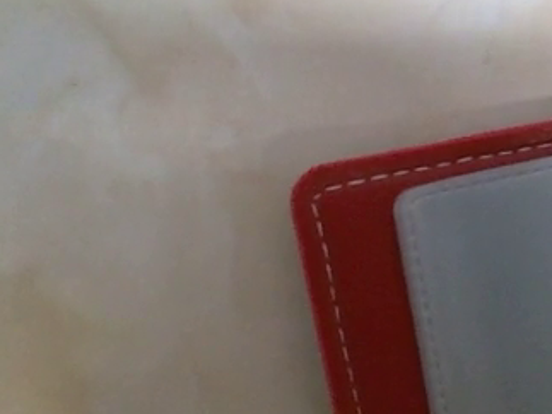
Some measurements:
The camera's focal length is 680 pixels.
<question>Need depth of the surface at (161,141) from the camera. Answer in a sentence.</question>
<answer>In this image, the depth of the surface at (161,141) is roughly 9.6 centimetres.</answer>
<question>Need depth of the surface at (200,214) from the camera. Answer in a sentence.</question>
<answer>In this image, the depth of the surface at (200,214) is roughly 9.7 centimetres.</answer>
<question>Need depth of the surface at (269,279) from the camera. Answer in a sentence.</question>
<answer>In this image, the depth of the surface at (269,279) is roughly 9.7 centimetres.</answer>
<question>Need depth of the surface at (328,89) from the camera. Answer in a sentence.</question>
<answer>In this image, the depth of the surface at (328,89) is roughly 9.3 centimetres.</answer>
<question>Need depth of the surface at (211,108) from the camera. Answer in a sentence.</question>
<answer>In this image, the depth of the surface at (211,108) is roughly 9.5 centimetres.</answer>
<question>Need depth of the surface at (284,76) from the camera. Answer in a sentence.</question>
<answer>In this image, the depth of the surface at (284,76) is roughly 9.4 centimetres.</answer>
